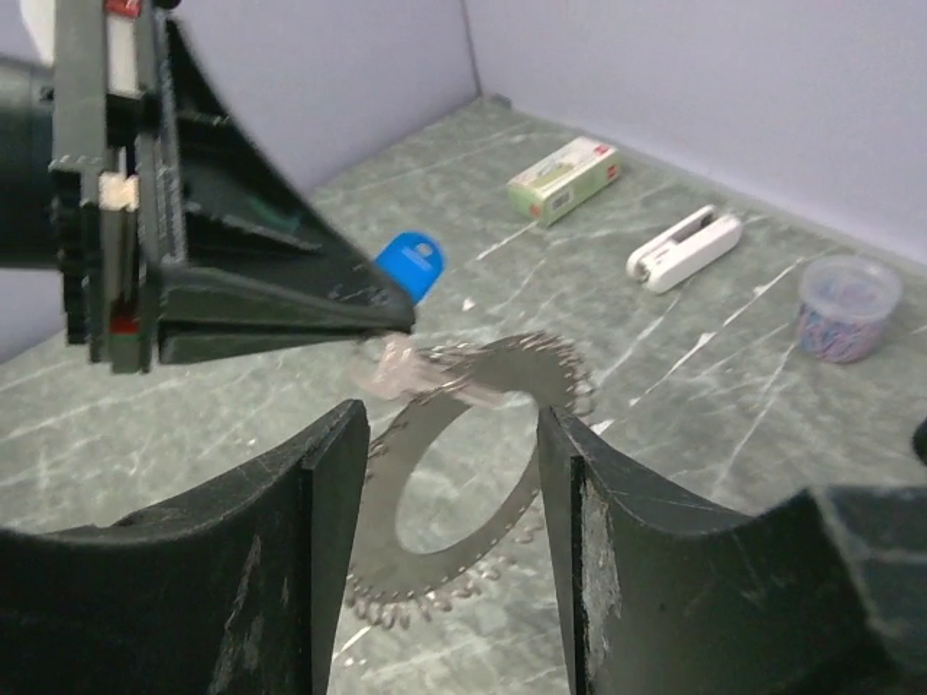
**Could you tell me the width of the green-white box at x=571, y=174 in centimeters?**
That'd be about 6.4 cm.

**Does the white clip at x=703, y=238 fit in 2 cm of space side to side?**
no

**Check the length of the white clip at x=703, y=238. Answer in centimeters.**
around 10.3 cm

**Distance from camera: which is greater, the white clip at x=703, y=238 or the green-white box at x=571, y=174?**
The green-white box is the more distant one.

**What's the distance between the green-white box at x=571, y=174 and the white clip at x=703, y=238 in centimeters?**
~15.5 cm

